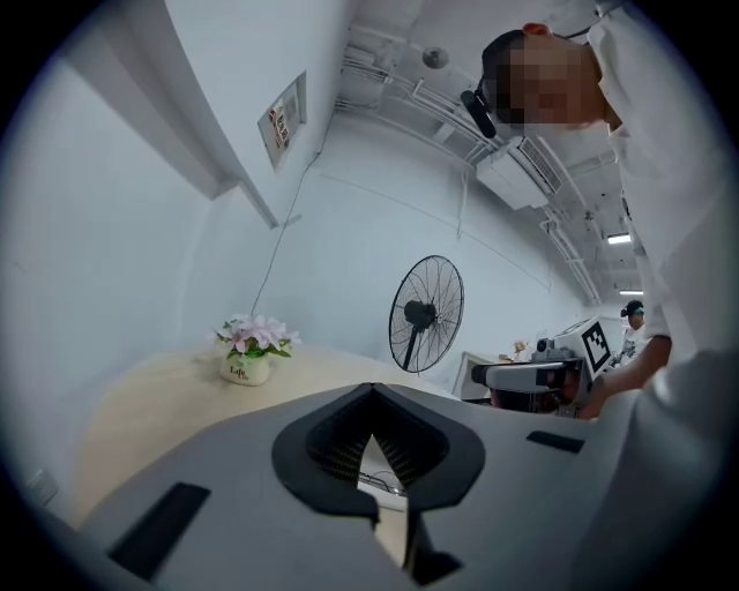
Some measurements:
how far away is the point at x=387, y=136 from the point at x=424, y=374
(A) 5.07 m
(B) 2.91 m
(B)

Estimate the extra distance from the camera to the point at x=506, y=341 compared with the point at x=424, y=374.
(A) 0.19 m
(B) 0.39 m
(B)

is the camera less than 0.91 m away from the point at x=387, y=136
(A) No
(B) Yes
(A)

